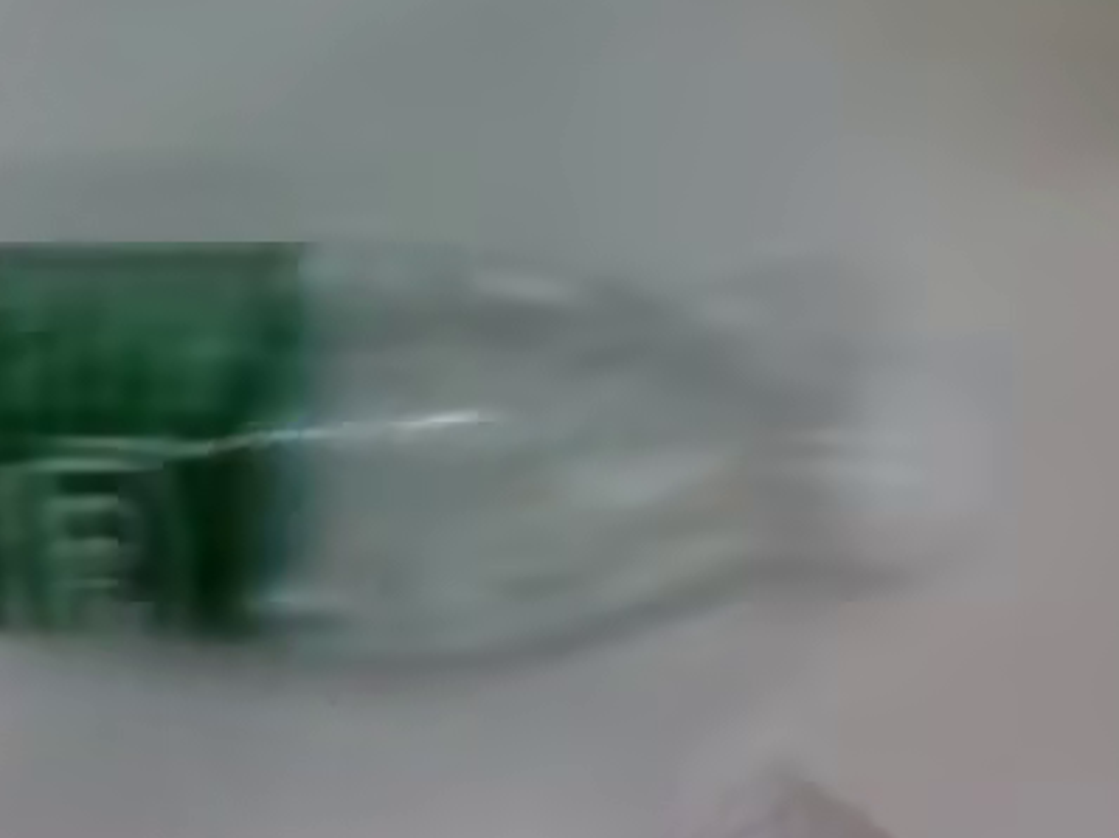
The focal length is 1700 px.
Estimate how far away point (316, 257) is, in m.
0.293
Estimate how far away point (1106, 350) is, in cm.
26.5
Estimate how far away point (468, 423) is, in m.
0.278
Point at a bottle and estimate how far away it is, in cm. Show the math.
Pixel: (583, 476)
Endpoints: (324, 650), (334, 245)
Apparent size = √((334 − 324)² + (650 − 245)²) = 405 px
Physical size ≈ 6.7 cm
Distance = focal length × physical size ÷ apparent size = 1700 × 6.7 ÷ 405 = 28.1 cm
